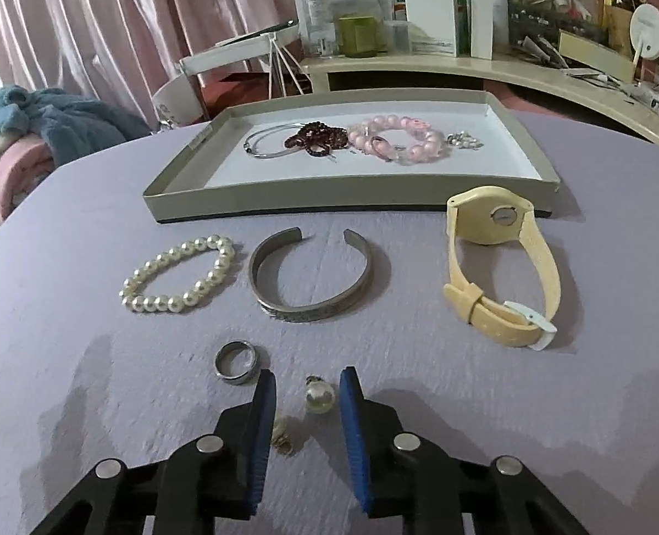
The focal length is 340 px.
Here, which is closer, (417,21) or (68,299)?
(68,299)

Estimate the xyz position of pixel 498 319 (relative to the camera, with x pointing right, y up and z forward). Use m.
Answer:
(0.070, -0.020, 0.126)

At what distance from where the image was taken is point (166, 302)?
176 mm

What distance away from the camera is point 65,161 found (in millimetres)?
735

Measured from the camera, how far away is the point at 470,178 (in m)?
0.181

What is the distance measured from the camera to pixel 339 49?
626 mm

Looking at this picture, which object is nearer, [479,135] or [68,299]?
[68,299]

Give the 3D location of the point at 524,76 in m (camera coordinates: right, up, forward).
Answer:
(0.382, 0.377, 0.503)

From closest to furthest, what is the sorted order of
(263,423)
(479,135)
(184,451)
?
(184,451) → (263,423) → (479,135)

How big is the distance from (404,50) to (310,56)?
0.205 m

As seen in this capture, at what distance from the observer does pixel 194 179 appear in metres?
0.280

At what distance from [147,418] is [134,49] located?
3.878ft

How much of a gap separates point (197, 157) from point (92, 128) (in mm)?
889

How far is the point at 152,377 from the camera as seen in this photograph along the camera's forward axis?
14.8 centimetres

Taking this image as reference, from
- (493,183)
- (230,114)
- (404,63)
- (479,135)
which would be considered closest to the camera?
(493,183)

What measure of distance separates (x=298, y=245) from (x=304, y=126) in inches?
6.18

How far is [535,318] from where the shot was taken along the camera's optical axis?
4.70 inches

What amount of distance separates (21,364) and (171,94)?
59.9 cm

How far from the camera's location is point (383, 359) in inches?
5.56

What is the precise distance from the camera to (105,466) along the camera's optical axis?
57mm

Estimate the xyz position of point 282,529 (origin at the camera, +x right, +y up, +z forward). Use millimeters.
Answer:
(-16, -94, 95)

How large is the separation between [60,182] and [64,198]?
0.114m

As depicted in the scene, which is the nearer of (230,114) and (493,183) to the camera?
(493,183)
